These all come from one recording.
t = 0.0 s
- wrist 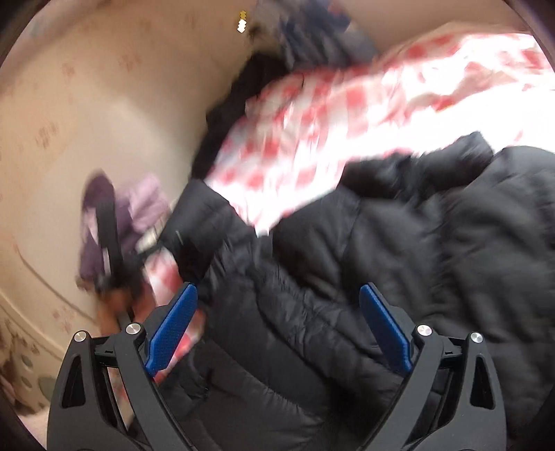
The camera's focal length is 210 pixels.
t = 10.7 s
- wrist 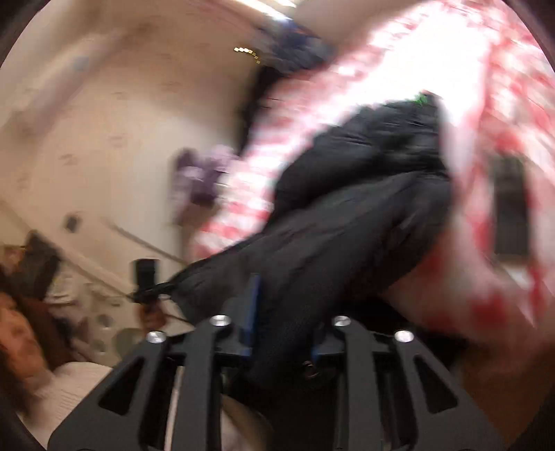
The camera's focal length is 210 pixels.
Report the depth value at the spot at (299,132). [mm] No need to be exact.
885 mm

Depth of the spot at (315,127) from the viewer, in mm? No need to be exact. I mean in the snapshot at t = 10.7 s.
757 mm

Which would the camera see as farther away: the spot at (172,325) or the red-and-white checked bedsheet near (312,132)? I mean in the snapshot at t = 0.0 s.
The red-and-white checked bedsheet near (312,132)

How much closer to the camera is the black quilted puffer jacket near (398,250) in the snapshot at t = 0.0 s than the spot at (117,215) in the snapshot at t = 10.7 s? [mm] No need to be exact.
823 mm

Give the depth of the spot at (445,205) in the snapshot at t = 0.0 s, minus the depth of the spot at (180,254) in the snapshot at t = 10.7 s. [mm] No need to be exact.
-1006 mm

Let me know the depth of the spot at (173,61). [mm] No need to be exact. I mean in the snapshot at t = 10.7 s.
1239 mm

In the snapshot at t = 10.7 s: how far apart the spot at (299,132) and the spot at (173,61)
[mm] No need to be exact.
1396 mm

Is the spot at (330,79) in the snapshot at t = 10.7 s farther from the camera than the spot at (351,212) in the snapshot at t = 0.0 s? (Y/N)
Y

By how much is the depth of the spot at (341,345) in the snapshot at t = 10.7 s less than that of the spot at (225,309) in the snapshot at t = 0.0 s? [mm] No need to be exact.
176 mm

